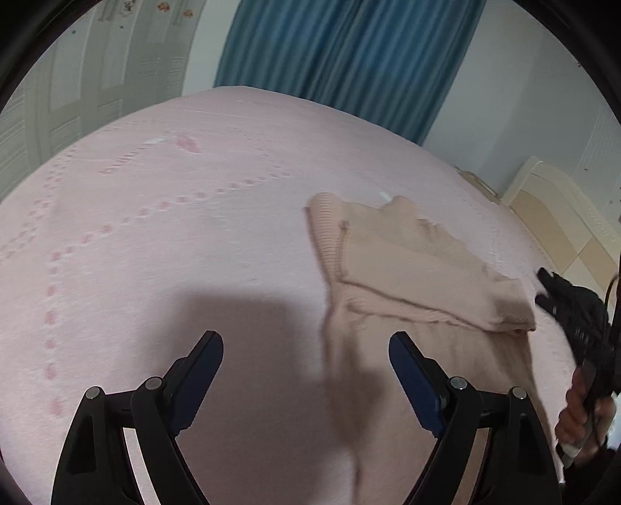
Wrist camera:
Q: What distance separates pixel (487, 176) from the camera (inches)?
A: 68.3 in
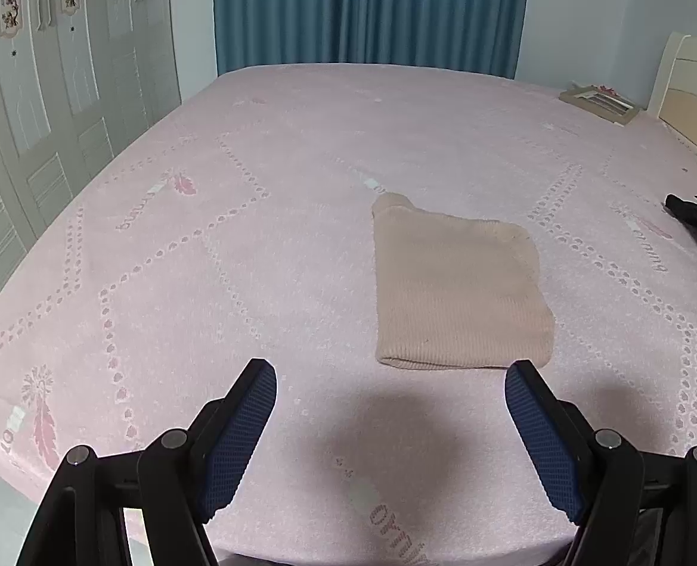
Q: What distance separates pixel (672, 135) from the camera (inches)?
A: 45.1 in
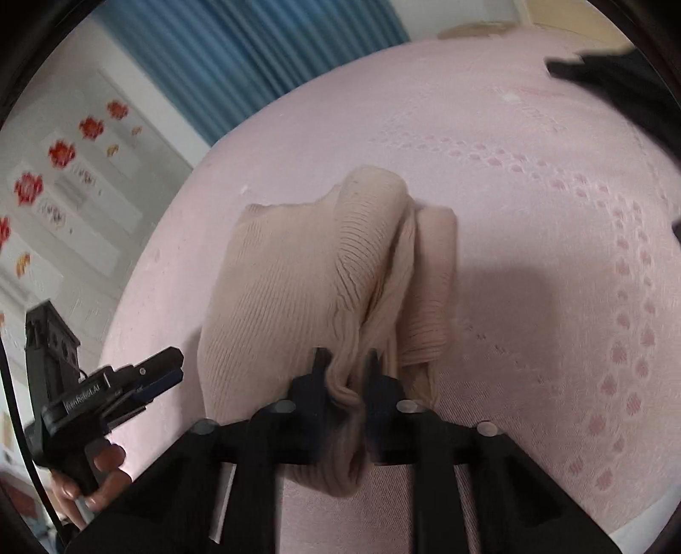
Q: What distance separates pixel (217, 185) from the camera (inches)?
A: 26.2 in
